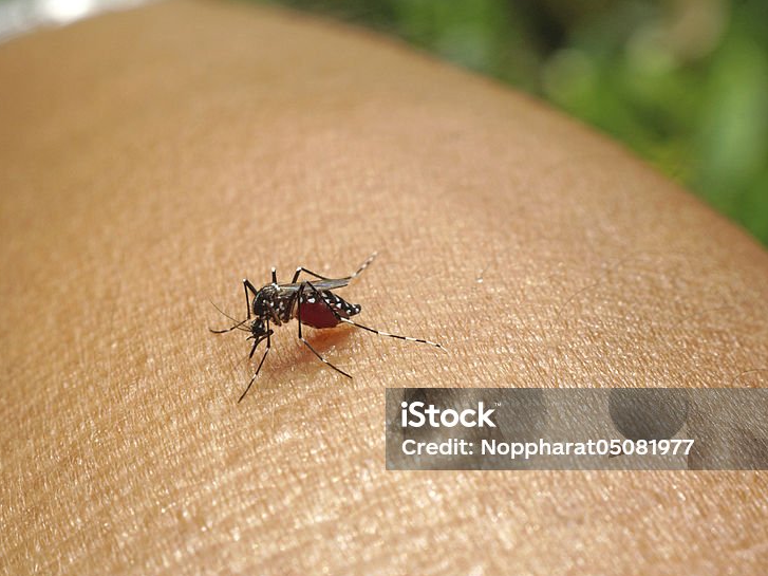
the mosquito depth - 55 mm
